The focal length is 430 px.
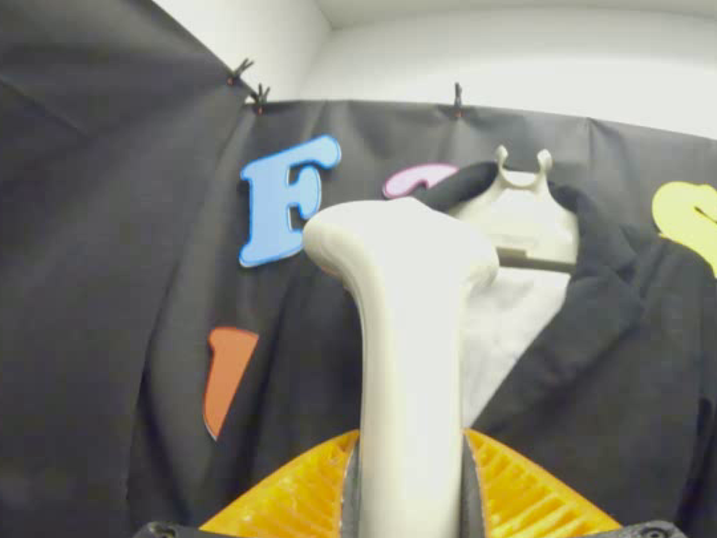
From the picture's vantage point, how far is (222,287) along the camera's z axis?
0.964 meters

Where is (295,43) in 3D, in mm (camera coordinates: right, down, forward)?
(-375, -1343, 1933)

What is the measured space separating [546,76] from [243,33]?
132.2 cm

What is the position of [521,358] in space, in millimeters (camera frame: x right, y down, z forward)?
(122, 79, 302)

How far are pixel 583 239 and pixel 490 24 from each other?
1.917 meters

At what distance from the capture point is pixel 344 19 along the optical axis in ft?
6.856

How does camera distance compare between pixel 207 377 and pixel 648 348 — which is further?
pixel 207 377

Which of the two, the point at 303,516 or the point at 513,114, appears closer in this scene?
the point at 303,516

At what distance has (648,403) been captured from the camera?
25.4cm

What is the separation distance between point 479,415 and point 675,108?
1.182 m

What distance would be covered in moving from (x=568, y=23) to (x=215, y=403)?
213.7 cm

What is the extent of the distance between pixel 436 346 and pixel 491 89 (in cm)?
163.0

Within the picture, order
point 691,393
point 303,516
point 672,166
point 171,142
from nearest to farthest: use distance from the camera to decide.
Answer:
point 303,516, point 691,393, point 672,166, point 171,142

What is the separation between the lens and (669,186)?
0.728 metres

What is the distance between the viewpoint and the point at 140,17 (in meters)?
0.729

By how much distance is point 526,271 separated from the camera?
346 mm

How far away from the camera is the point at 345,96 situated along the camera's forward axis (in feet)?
5.769

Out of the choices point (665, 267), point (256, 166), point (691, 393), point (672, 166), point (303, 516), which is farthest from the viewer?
point (256, 166)

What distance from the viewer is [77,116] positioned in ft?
2.221

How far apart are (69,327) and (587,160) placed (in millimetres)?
1162

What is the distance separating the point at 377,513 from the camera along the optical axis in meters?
0.096

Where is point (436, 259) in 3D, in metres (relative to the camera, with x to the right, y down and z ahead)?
(0.029, -0.004, 0.156)

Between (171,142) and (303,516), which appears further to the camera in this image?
(171,142)
